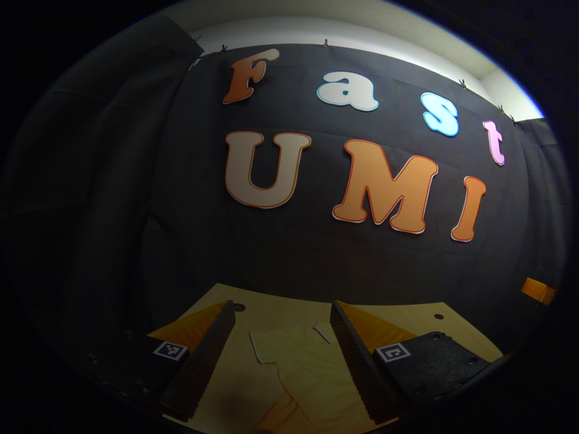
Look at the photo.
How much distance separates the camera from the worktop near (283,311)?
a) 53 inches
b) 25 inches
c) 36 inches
b)
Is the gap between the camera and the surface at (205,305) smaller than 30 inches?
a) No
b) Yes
b)
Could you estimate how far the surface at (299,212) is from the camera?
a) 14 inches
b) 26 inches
b)
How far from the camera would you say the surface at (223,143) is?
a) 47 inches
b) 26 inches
b)
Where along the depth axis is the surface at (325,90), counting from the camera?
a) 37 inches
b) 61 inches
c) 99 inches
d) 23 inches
d)
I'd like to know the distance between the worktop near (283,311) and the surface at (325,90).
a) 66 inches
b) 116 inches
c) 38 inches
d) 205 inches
c)
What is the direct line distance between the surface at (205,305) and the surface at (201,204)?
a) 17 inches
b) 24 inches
a)
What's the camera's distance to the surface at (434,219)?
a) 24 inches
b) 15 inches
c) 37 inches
a)
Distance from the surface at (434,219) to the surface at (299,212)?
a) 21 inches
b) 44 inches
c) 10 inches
a)
